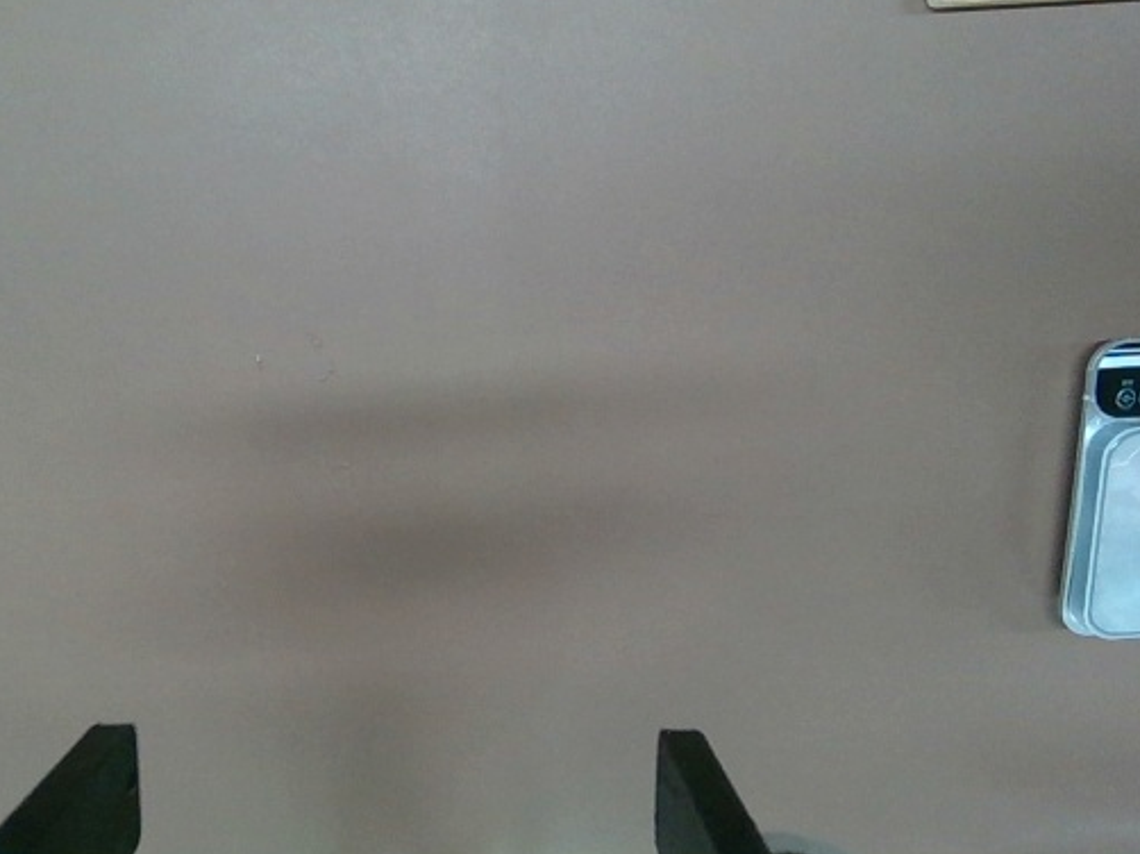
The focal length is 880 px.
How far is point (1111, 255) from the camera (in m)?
0.54
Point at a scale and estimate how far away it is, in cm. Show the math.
Pixel: (1118, 593)
Opposite edges: (1119, 341), (1119, 637)
Size in the image = 637 - 341 = 296 px
Physical size ≈ 19.5 cm
Depth = focal length · physical size / size in the image = 880 · 19.5 / 296 = 58.0 cm
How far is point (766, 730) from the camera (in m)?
0.62
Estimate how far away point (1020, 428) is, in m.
0.57
